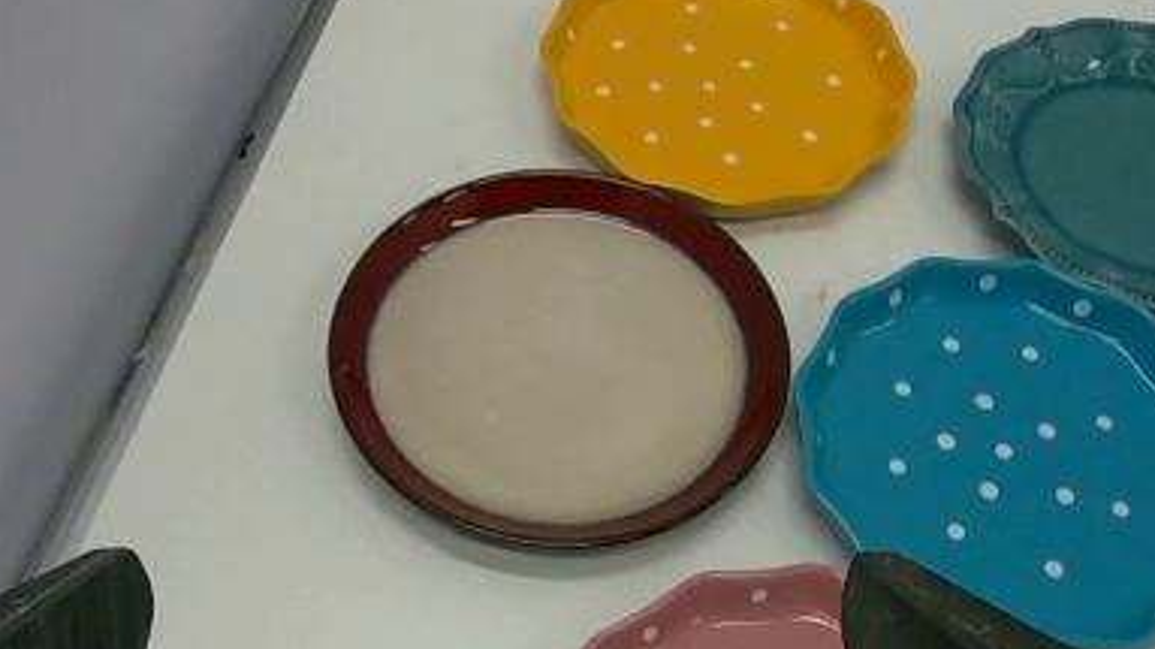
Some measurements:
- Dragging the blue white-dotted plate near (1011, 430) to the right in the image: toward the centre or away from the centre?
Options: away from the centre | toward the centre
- away from the centre
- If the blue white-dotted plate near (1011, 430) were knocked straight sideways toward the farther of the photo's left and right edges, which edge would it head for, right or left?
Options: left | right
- left
